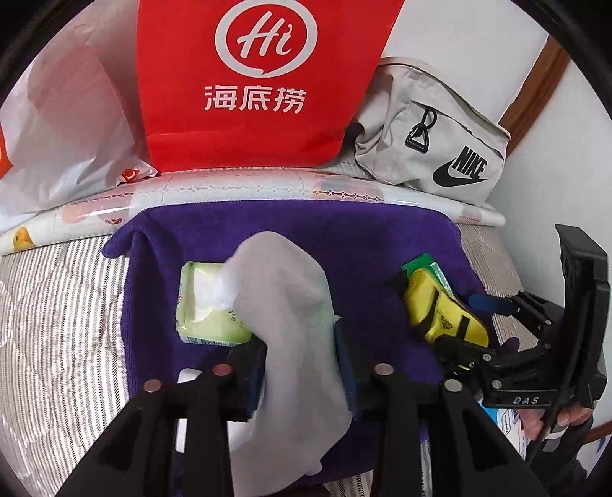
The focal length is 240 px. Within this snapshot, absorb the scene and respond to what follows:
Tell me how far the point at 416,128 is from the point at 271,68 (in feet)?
0.619

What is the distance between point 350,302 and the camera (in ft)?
0.653

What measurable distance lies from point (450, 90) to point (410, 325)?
302mm

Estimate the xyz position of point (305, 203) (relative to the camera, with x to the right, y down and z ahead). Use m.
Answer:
(0.002, -0.053, 0.198)

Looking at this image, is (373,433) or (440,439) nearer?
(440,439)

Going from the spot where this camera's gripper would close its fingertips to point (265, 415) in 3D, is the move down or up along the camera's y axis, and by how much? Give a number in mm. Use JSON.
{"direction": "down", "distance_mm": 28}

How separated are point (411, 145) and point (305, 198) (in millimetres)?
167

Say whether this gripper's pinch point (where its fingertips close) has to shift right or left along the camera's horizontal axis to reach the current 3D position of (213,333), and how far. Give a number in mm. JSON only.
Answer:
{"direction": "left", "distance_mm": 55}

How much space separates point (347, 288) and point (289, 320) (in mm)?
113

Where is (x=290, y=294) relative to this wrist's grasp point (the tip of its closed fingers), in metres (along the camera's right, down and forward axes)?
(-0.005, -0.021, -0.021)

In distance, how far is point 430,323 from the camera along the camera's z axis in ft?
0.570

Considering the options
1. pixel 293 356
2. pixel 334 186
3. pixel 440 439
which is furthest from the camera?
pixel 334 186

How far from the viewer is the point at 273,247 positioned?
11.3 centimetres

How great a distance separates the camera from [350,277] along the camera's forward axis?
0.211 meters

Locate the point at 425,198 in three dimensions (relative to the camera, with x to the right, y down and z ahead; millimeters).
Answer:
(157, -86, 264)

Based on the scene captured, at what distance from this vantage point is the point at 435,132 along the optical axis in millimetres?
231

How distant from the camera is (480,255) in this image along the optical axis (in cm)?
31.3

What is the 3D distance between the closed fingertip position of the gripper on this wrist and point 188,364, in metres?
0.085

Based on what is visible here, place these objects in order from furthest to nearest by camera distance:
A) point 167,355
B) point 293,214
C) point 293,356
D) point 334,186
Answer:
1. point 334,186
2. point 293,214
3. point 167,355
4. point 293,356

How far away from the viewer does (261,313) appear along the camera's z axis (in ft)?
0.329

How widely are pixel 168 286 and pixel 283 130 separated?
0.185 m

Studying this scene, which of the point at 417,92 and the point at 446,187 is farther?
the point at 446,187

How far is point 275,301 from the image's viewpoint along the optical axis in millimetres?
102

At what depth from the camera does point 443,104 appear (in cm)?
20.9

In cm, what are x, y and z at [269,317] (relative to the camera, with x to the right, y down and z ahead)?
(-1.4, 2.2, 10.0)

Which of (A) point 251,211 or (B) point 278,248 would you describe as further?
(A) point 251,211

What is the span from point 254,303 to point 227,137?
189 mm
